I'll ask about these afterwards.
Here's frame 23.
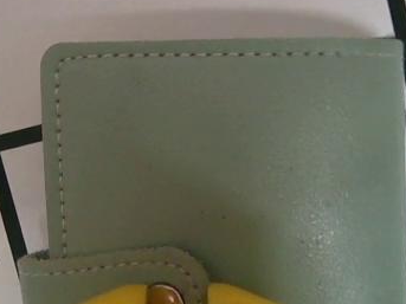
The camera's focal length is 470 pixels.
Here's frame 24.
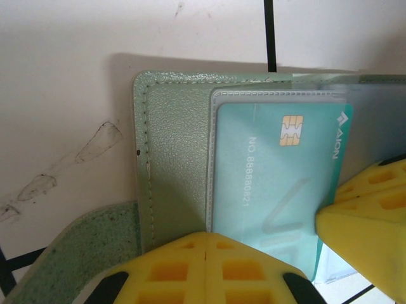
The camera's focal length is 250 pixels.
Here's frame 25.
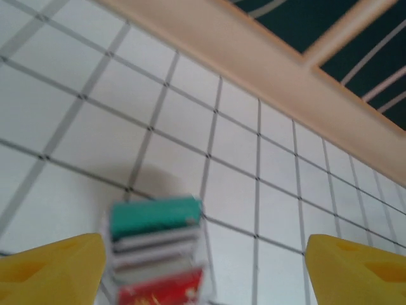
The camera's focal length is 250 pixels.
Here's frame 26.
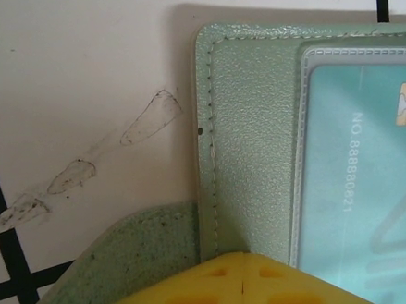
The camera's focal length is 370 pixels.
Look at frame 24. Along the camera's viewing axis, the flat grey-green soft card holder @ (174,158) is 3 in out.
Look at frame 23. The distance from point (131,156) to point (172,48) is 1 in.
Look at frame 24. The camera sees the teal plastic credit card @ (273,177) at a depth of 4 in.
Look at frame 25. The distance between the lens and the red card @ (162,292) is 9 in.
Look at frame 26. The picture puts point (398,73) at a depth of 3 in.
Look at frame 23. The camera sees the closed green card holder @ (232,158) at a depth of 4 in.
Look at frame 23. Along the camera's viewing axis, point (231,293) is 3 in out.
